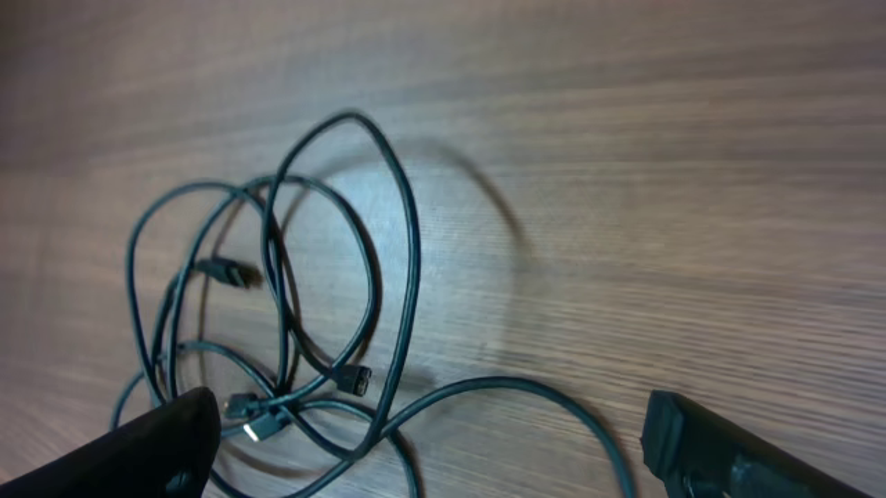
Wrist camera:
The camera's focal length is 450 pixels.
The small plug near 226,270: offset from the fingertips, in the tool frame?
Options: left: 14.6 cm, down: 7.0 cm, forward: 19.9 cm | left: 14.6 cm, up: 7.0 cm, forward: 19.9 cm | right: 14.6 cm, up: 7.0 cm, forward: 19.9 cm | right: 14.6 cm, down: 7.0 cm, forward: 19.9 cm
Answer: left: 14.6 cm, down: 7.0 cm, forward: 19.9 cm
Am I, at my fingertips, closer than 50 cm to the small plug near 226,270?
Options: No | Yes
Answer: Yes
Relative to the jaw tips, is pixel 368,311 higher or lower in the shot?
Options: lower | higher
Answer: higher
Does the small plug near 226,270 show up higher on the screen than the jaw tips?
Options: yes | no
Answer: yes
